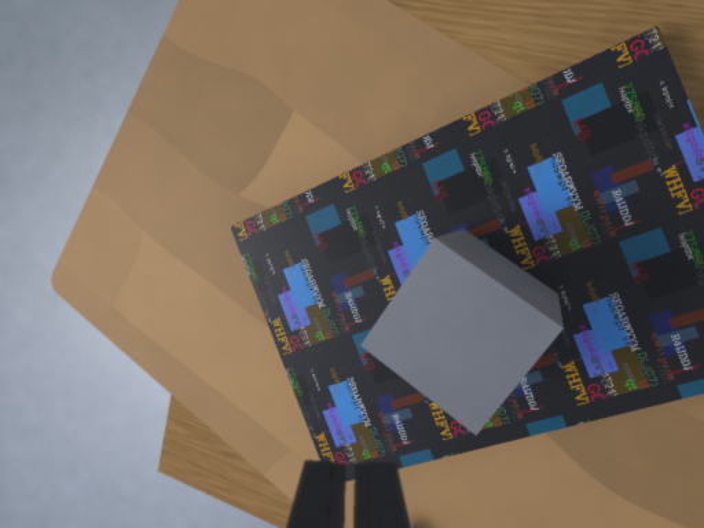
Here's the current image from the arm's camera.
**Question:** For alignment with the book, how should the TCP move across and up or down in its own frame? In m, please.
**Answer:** right: 0.082 m / up: 0.000 m

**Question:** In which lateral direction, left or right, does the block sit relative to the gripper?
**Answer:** right

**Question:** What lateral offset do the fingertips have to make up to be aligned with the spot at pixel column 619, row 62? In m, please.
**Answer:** right: 0.109 m

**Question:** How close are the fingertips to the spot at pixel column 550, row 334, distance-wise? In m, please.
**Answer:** 0.112 m

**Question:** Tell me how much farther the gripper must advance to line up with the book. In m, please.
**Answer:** 0.170 m

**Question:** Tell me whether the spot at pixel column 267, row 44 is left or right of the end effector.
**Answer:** left

